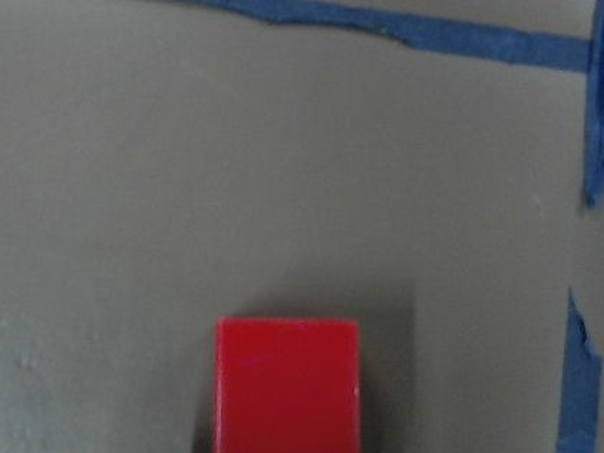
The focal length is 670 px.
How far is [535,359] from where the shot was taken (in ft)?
0.60

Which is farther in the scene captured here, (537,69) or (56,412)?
(537,69)

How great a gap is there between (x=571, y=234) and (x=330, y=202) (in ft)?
0.22

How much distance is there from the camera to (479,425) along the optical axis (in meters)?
0.18

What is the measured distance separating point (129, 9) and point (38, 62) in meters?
0.03

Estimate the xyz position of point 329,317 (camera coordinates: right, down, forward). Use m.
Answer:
(0.007, 0.025, 0.180)

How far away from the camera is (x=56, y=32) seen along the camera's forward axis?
0.607 feet

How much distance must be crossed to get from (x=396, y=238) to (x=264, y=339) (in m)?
0.06

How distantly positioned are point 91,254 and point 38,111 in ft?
0.14

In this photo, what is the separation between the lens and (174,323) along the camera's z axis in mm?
177

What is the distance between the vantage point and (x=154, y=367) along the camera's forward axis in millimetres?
175

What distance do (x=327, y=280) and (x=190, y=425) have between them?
0.175ft

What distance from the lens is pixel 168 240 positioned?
0.18 m

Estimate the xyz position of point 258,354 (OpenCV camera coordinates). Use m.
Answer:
(-0.009, 0.028, 0.145)

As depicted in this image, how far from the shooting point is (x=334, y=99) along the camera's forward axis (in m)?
0.19

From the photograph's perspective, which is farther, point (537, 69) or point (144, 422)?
point (537, 69)

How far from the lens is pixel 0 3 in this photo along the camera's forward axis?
0.18 meters

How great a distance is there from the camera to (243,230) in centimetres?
18.2

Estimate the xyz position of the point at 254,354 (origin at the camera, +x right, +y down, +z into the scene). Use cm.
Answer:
(-1.0, 2.8, 14.5)
